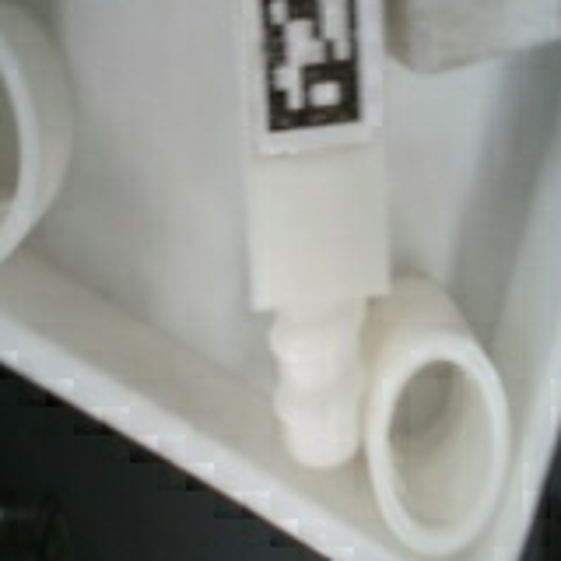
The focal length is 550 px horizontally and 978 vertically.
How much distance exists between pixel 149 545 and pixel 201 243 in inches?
2.25

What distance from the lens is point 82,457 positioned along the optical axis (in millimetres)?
165

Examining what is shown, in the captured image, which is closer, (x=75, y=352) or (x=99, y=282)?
(x=75, y=352)

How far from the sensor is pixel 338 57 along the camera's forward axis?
11.6 cm

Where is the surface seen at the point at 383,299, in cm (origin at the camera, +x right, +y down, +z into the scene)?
(2.8, 0.3, 15.2)

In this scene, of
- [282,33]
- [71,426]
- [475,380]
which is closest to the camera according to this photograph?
[282,33]

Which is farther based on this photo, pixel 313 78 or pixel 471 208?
pixel 471 208

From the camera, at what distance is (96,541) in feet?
0.56

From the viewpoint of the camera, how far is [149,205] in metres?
0.15

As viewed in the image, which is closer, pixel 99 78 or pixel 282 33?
pixel 282 33

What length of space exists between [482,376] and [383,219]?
1.42 inches

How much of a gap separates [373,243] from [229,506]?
0.239 feet

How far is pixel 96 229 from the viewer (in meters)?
0.15

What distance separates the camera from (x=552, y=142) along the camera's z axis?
0.15 meters

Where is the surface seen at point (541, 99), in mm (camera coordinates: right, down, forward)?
(70, -27, 150)

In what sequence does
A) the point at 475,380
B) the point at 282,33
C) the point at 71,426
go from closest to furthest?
the point at 282,33 < the point at 475,380 < the point at 71,426

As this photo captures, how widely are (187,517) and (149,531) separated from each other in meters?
0.01

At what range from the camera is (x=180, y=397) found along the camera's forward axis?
143 millimetres

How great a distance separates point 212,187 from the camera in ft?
0.50

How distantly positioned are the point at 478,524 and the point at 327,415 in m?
0.04

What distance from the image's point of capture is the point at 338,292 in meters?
0.12

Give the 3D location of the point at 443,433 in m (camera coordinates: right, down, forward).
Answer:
(0.046, 0.024, 0.158)

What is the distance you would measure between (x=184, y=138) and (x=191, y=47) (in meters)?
0.01
